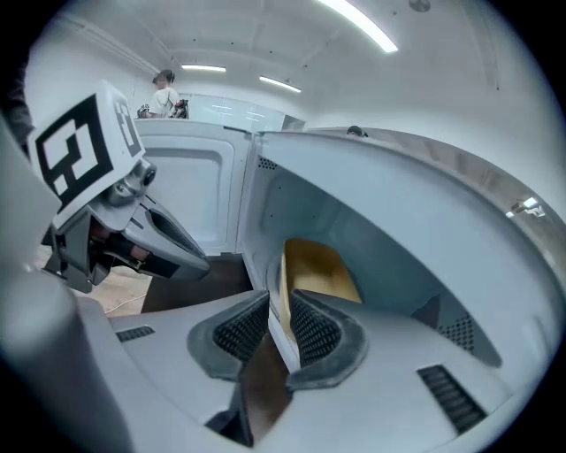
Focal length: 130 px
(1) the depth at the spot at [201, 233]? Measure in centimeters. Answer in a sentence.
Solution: From where the picture was taken, the spot at [201, 233] is about 23.8 cm away.
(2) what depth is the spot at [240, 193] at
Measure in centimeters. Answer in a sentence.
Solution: The spot at [240, 193] lies at roughly 21.9 cm from the camera.
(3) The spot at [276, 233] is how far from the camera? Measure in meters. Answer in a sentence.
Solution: The z-distance from the camera to the spot at [276, 233] is 0.306 m.
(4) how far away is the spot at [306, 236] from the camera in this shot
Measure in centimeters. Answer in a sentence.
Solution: The spot at [306, 236] has a depth from the camera of 34.9 cm.
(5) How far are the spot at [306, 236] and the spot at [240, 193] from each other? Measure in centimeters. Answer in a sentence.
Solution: From the spot at [306, 236] to the spot at [240, 193] it is 20.7 cm.
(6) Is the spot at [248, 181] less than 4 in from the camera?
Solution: no
